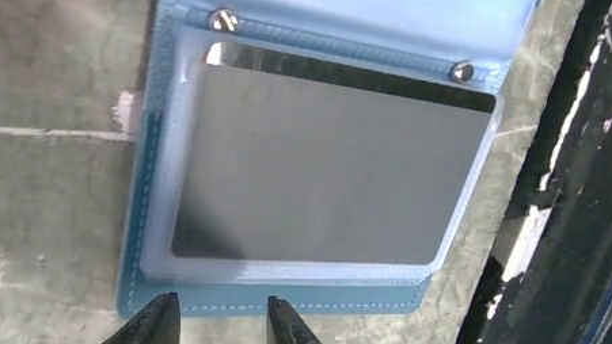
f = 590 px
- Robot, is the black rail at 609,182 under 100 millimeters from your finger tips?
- No.
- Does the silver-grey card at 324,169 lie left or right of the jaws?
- In this image, the silver-grey card at 324,169 sits on the gripper's right.
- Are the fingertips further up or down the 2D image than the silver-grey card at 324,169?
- The fingertips are further down in the 2D image.
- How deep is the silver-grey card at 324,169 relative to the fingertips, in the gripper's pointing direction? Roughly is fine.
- Counting only the direction the gripper points, the silver-grey card at 324,169 is ahead of the jaw tips by 3 centimeters.
